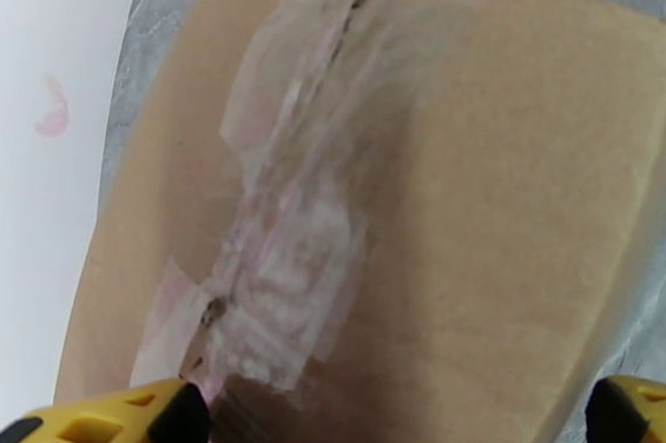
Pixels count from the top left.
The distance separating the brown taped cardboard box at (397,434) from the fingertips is 0.016 meters.
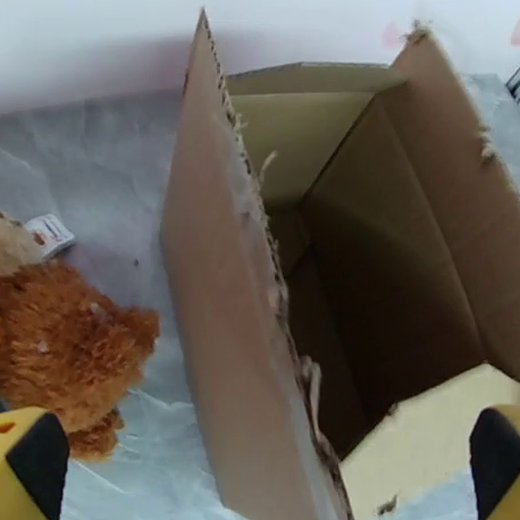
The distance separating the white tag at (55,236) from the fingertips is 0.318 meters.
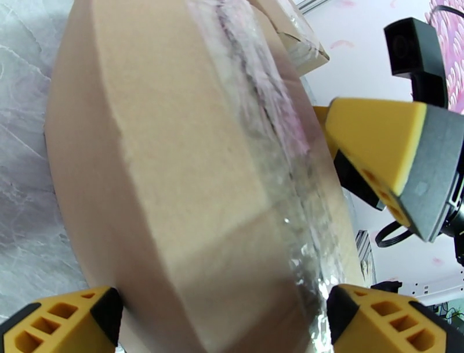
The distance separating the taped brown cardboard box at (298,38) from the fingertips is 0.194 meters.
